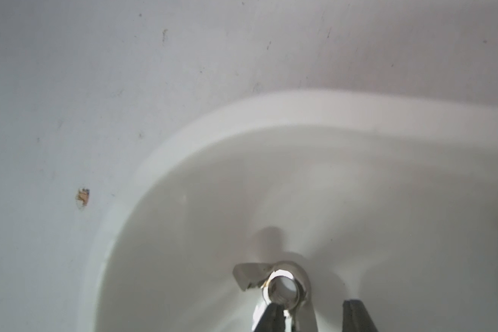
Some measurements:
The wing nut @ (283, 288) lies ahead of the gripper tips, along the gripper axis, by 8 millimeters.
